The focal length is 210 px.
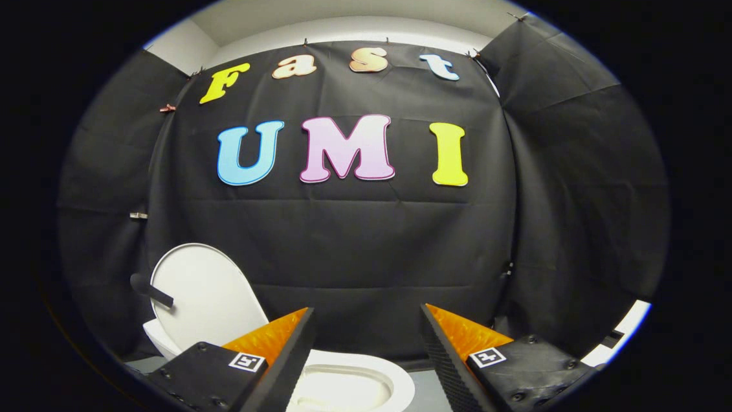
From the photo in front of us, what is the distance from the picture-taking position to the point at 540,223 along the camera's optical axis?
63.4 centimetres

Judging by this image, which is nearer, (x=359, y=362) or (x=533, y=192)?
(x=359, y=362)

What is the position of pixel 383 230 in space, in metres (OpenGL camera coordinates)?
(0.062, -0.100, -0.740)

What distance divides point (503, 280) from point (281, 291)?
942mm

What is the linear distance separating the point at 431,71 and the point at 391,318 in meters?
1.303

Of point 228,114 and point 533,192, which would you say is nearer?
point 533,192

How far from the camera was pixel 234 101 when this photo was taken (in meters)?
0.768

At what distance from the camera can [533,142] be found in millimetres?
663

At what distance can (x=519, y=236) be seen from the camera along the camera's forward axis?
0.735 meters

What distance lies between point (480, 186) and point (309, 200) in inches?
26.35

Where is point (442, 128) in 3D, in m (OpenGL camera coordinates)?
(0.314, 0.375, -0.790)

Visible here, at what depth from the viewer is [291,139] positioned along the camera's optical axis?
75.9 centimetres

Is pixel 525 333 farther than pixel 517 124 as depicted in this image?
No

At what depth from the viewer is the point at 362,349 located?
689 mm

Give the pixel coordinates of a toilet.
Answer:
(362, 389)

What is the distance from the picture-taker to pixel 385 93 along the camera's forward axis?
0.797 metres

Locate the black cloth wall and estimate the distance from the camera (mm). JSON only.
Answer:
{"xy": [362, 252], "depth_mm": 728}

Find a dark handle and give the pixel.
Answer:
(151, 289)

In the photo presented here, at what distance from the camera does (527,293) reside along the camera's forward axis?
0.619m

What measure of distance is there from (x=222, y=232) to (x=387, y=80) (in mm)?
1024
